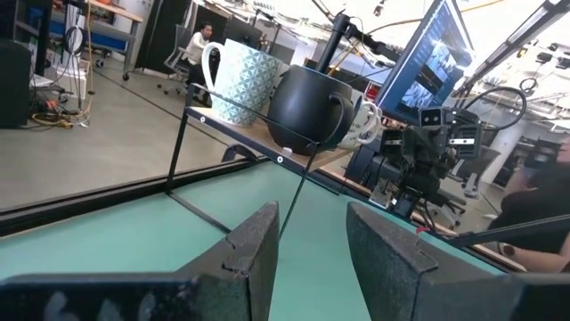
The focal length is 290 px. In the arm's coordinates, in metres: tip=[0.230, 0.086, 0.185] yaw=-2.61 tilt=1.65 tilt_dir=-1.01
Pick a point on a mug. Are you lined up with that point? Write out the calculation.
Mug: at (248, 68)
Spot straight below the gripper: below the image
Offset right in the image ≈ -0.082 m
Offset up in the image ≈ 0.293 m
Image right, in the arm's axes = (cos(yaw), sin(yaw)) = (cos(-2.61), sin(-2.61)) = (-0.862, -0.507)
Image up, in the arm's axes = (-sin(yaw), cos(yaw)) = (0.507, -0.862)
Move = offset right · image right + offset up · image up = -0.082 · (-0.862, -0.507) + 0.293 · (0.507, -0.862) = (0.219, -0.211) m
New position = tip + move = (0.230, 0.086) + (0.219, -0.211) = (0.449, -0.125) m
Distance to move = √(0.219² + (-0.211)²) = 0.304 m
Lined up (within 0.02 m)? 0.304 ≥ 0.02, so no
